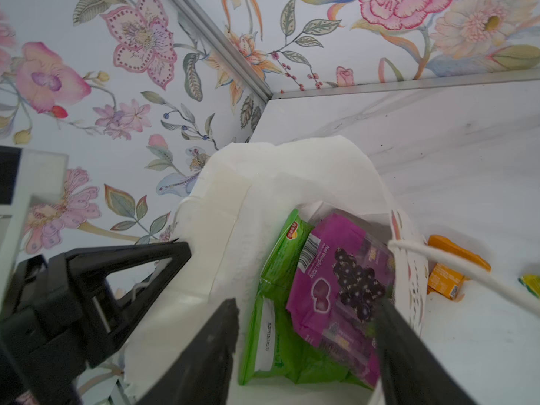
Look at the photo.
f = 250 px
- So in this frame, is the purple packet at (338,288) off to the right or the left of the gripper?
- Right
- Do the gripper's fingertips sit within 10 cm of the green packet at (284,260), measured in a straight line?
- No
